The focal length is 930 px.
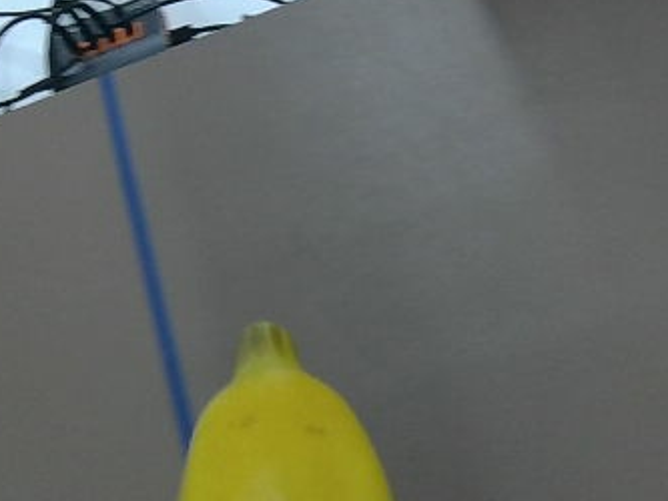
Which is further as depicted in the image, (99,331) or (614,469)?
(99,331)

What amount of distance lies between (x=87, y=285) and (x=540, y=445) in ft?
0.87

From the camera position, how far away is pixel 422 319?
50.1 cm

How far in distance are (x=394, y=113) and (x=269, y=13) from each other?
105 millimetres

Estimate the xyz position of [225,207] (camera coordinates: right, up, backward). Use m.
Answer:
(-0.063, 0.025, -0.536)

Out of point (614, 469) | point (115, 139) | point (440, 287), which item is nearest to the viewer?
point (614, 469)

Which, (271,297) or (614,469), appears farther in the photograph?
(271,297)

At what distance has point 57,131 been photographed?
56.7 cm

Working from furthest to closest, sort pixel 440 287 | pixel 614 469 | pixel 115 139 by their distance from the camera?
1. pixel 115 139
2. pixel 440 287
3. pixel 614 469

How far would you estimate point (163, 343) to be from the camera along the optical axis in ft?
1.71

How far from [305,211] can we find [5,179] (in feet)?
0.64

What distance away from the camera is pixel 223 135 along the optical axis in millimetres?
548

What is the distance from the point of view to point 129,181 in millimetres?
551

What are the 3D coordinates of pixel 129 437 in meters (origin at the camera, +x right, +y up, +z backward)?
(-0.113, -0.104, -0.508)

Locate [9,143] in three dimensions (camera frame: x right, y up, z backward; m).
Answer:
(-0.207, 0.068, -0.571)

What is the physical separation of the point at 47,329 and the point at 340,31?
0.818 ft

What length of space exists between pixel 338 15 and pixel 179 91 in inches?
4.21

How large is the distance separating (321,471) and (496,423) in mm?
356

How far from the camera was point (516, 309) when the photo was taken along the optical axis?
0.49m

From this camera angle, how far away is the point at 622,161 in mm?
506

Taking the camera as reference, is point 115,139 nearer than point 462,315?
No

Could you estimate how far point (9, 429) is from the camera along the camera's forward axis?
0.52 metres

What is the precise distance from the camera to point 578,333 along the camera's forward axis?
1.596 ft
